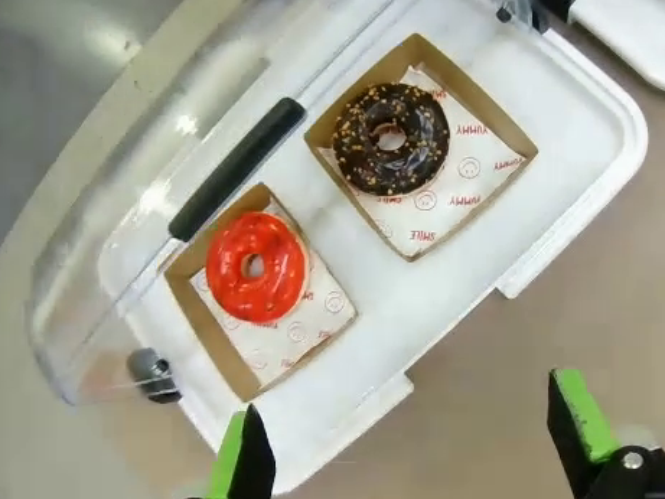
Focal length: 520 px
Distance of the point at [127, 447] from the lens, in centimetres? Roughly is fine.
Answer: 51 centimetres
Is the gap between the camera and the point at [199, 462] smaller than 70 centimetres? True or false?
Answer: true
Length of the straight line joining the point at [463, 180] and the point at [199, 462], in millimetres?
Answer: 361 millimetres
